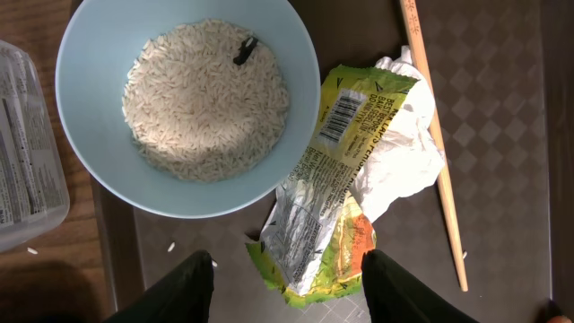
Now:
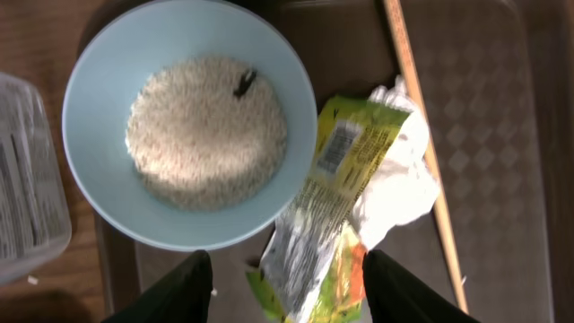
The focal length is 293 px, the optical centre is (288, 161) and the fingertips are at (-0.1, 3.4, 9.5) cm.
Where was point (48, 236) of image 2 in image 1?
[46, 205]
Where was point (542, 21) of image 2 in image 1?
out of view
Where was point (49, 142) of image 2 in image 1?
[44, 110]
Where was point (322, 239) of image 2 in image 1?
[323, 209]
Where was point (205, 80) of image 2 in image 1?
[205, 46]
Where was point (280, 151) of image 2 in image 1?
[281, 121]
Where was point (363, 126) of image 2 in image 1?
[368, 95]
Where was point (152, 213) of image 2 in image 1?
[151, 183]
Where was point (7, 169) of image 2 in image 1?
[1, 135]
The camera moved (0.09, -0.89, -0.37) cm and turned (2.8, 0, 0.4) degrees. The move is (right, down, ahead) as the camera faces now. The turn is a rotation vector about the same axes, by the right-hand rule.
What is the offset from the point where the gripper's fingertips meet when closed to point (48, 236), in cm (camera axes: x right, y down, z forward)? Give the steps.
Match in image 1: (46, 205)
Lens distortion: small
With the camera's turn undone = (46, 205) rotated by (-2.8, 0, -0.4) degrees = (44, 221)
Disparity in y = 221 − 236 = -15 px
Pixels from centre = 221 − 161 = 60 px
Depth = (focal length × move down − pixels from centre × move ahead) ÷ disparity = (293 × (-0.89) − 60 × (-0.37)) ÷ (-15) = (-260.77 − (-22.2)) ÷ (-15) = -238.57 ÷ (-15) = 15.9 cm
Right of the camera ≈ -13.2 cm
Down from the camera ≈ 4.1 cm
Offset = (right, down, depth) − fingertips = (-13.2, 4.1, 15.9) − (-0.1, 3.4, 9.5) = (-13.1, 0.7, 6.4) cm
Would closing now pinch that exact spot? no
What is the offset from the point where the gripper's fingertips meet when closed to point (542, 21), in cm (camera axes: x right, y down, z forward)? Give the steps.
Match in image 1: out of view, so can't triangulate
Depth by eye ≈ 19.3 cm
Right of the camera ≈ 16.9 cm
Down from the camera ≈ -9.3 cm
Offset = (right, down, depth) − fingertips = (16.9, -9.3, 19.3) − (-0.1, 3.4, 9.5) = (17.0, -12.7, 9.8) cm
Would closing now pinch that exact spot? no
